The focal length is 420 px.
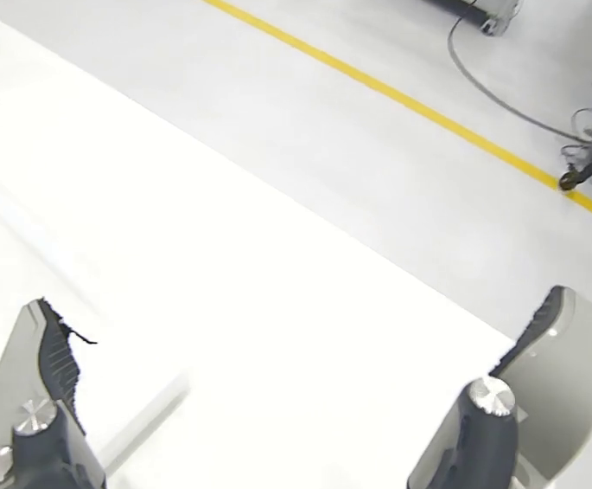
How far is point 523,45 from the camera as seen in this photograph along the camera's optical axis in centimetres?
266.9

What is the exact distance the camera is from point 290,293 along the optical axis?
35.8 centimetres

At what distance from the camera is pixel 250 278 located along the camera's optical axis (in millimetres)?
357

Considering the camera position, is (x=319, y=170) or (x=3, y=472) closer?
(x=3, y=472)

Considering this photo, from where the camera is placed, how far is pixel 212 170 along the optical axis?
0.42 metres

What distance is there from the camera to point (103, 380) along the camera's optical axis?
0.25 m

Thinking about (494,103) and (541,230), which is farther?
(494,103)

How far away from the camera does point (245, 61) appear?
1756mm

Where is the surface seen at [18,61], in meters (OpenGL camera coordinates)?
(-0.309, 0.202, -0.450)

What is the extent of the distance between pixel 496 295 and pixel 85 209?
4.046 feet

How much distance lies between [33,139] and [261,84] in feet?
4.57

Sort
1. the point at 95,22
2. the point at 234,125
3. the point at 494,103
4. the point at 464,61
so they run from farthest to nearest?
the point at 464,61 > the point at 494,103 > the point at 95,22 > the point at 234,125

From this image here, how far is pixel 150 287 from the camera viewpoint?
32.8cm

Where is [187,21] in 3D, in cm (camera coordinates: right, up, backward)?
(-49.1, 97.5, -185.8)

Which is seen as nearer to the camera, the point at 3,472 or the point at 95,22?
the point at 3,472

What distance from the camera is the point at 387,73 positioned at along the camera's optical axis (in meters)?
1.98

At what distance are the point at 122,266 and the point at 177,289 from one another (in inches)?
1.95

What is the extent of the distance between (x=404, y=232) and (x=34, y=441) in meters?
1.33

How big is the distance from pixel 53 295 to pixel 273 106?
144.6cm

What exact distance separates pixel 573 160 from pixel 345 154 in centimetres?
117.0

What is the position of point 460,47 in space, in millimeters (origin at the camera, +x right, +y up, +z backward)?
(896, 1087, -2381)

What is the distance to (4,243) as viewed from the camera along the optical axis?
287 mm

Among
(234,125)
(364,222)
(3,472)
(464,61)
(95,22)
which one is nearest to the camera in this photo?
(3,472)
